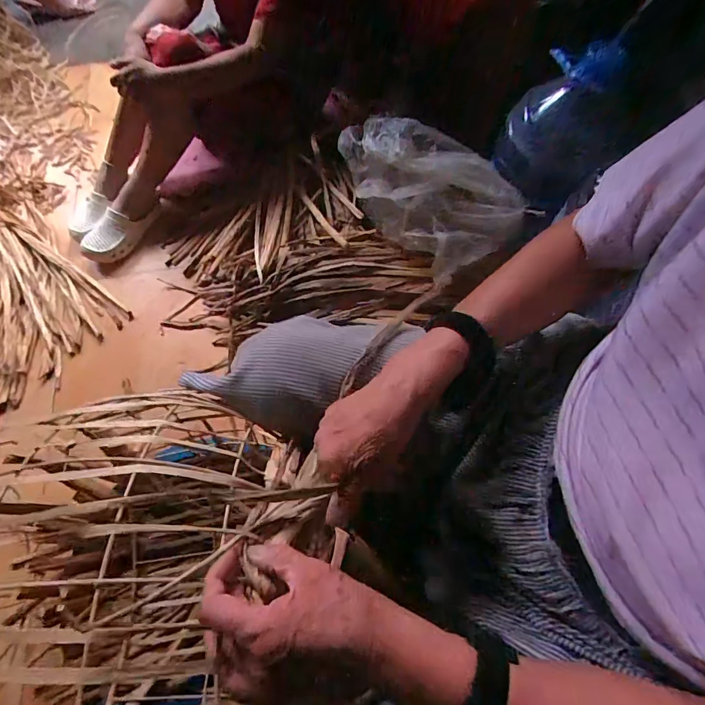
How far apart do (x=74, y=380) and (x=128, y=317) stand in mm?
189

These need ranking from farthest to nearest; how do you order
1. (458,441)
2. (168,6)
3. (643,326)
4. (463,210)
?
1. (168,6)
2. (463,210)
3. (458,441)
4. (643,326)

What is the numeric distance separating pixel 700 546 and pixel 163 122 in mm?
1147

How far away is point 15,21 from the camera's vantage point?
4.352ft

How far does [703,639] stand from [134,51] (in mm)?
1220

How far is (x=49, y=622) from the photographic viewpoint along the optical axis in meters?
0.609

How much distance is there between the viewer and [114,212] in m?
1.007

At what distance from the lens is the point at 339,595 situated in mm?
292

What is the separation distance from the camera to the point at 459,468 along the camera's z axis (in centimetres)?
42.3

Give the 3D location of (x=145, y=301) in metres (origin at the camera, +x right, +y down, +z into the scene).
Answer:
(-0.516, -0.128, 1.006)

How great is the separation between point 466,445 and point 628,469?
161 mm

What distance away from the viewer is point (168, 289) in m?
1.021

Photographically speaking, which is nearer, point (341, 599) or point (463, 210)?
point (341, 599)

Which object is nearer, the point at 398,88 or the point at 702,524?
the point at 702,524

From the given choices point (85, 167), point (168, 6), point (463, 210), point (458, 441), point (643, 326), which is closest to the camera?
point (643, 326)

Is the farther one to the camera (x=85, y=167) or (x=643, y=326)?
(x=85, y=167)

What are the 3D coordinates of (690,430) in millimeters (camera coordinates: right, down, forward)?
(215, 50, 257)

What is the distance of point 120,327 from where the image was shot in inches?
38.79

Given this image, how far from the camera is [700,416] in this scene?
0.254 metres

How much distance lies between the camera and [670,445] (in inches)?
10.48

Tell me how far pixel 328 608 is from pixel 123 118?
1066 millimetres

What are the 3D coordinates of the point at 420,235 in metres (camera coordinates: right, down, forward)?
(0.145, -0.252, 0.867)

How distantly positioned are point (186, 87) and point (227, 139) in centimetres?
16.5
